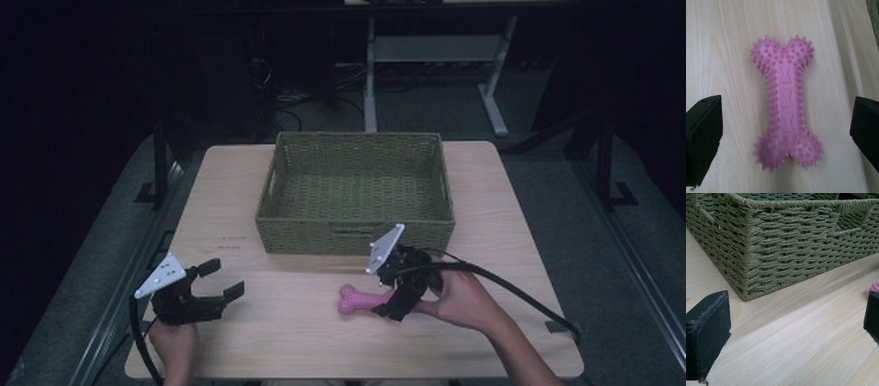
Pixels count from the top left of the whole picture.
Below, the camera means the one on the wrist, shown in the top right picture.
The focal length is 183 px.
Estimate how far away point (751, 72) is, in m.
0.19
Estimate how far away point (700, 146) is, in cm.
7.2
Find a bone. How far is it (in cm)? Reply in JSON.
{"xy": [786, 105], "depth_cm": 15.2}
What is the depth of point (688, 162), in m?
0.07
